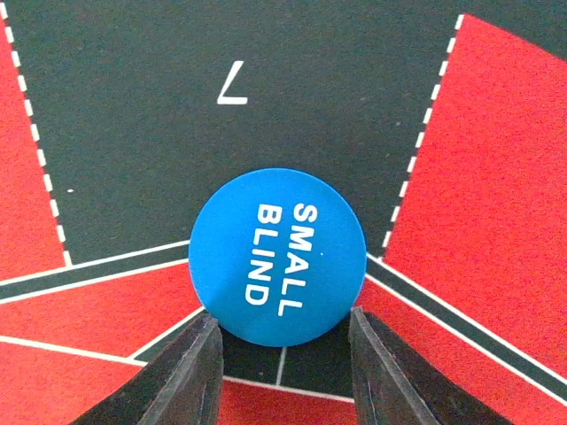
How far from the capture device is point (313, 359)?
0.315 feet

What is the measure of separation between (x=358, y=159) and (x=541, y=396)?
8.4cm

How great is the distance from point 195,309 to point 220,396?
0.024m

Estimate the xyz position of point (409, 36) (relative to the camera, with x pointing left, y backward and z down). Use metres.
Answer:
(-0.037, -0.102, -0.053)

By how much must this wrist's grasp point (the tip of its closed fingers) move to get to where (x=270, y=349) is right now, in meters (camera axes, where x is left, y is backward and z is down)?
(0.004, 0.000, 0.005)

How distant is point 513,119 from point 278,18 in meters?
0.076

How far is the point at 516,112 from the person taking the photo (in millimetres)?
101

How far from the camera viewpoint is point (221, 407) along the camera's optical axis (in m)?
0.095

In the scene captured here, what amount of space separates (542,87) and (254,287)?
0.102 meters

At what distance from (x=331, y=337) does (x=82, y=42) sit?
112 mm

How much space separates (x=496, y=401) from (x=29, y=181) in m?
0.146

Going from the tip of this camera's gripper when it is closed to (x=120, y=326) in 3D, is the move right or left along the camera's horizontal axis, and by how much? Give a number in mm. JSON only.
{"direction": "left", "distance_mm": 46}

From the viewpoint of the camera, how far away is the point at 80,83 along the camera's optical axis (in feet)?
0.328

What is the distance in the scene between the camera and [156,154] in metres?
0.099

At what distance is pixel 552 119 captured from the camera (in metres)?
0.101

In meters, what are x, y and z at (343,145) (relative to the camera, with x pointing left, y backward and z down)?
(-0.017, -0.100, -0.020)

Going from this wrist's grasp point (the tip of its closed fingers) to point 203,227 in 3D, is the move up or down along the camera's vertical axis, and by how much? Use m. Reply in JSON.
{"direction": "up", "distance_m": 0.029}

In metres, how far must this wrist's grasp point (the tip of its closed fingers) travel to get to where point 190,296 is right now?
0.029

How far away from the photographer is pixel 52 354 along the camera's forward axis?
3.75 inches

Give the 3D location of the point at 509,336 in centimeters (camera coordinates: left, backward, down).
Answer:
(-6.4, -9.7, 3.5)

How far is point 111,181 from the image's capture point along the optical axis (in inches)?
3.87

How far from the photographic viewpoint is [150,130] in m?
0.099
